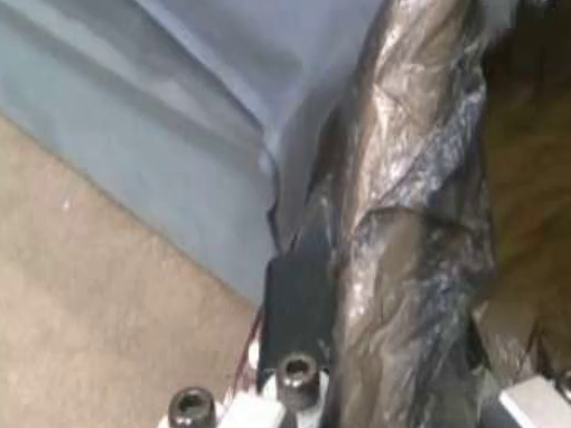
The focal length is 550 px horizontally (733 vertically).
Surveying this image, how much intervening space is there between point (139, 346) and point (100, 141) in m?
0.165

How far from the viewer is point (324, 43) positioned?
362mm

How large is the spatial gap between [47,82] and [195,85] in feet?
0.812

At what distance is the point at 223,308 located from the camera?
1.877 ft

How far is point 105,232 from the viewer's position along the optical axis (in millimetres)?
612

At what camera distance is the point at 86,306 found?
1.822ft

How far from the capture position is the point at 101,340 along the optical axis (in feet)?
1.757

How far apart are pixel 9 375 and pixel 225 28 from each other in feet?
1.059

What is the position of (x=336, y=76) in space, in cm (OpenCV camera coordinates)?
(3.3, -6.7, 36.0)

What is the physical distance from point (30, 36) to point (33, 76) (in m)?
0.054

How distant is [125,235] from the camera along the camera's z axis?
2.009ft

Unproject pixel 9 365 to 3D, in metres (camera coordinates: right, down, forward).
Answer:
(-0.253, 0.105, 0.510)

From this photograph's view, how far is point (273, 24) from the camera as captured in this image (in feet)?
1.194

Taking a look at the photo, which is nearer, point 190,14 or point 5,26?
point 190,14

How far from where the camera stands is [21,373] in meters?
0.507

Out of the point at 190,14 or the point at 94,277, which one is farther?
the point at 94,277

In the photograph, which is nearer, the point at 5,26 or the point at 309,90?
the point at 309,90

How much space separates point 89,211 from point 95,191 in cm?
2.4

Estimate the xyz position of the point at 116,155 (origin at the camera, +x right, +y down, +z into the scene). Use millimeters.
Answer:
(-172, -44, 567)

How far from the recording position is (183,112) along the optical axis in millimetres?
447

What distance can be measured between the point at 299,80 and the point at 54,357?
32.5 cm
